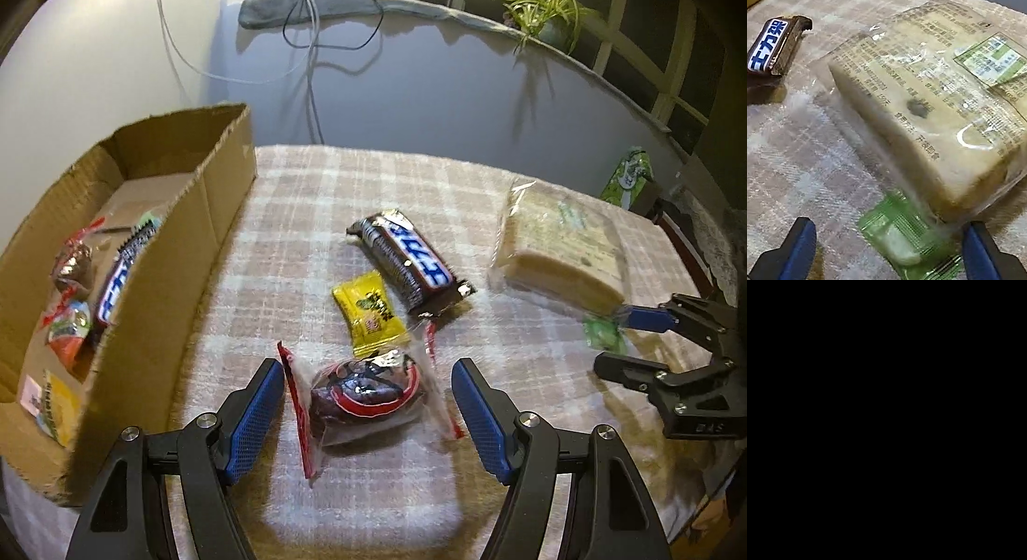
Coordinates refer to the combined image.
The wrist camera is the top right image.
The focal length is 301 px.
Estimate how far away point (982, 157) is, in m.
0.108
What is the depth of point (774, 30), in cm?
19.4
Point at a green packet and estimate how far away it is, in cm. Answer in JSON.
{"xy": [909, 243], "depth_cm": 12.0}
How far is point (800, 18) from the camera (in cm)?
20.7
